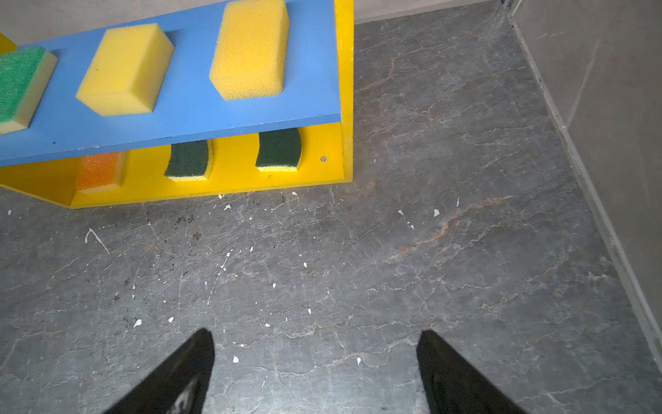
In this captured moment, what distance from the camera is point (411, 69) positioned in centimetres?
41.0

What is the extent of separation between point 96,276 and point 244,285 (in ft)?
0.832

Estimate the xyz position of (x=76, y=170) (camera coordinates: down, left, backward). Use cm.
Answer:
(-6.4, 43.5, -42.1)

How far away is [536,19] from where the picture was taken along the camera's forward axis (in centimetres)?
41.9

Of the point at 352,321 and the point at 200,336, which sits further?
the point at 352,321

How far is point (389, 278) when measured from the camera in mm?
305

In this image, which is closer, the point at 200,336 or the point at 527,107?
the point at 200,336

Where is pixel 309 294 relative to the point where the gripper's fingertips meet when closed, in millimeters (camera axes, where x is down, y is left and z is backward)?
(60, 8, -219)

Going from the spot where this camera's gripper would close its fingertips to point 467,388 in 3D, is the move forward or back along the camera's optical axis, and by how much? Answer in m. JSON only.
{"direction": "back", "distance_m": 0.026}

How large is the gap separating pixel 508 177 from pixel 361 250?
0.747ft

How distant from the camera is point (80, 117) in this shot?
285mm

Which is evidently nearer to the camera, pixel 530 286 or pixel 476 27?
pixel 530 286

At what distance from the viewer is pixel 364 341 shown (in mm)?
286

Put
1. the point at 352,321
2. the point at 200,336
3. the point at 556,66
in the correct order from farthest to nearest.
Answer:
1. the point at 556,66
2. the point at 352,321
3. the point at 200,336

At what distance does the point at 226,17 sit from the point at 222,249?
27.9 cm

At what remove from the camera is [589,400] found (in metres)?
0.238

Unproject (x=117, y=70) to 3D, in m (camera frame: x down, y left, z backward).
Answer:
(-0.140, 0.218, -0.253)

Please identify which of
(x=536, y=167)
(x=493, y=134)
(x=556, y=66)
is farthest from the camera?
(x=556, y=66)

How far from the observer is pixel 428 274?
0.299 metres

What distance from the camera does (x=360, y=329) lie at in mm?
290

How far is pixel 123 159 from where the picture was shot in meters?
0.422

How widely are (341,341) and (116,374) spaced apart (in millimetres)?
312

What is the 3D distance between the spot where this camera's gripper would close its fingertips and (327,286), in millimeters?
225

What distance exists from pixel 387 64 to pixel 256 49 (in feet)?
0.930

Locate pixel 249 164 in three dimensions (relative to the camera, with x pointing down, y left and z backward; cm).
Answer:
(-6.6, 11.0, -38.2)

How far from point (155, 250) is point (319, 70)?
0.351 metres

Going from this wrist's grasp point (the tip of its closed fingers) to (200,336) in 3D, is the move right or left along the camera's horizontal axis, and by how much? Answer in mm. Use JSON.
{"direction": "left", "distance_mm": 40}
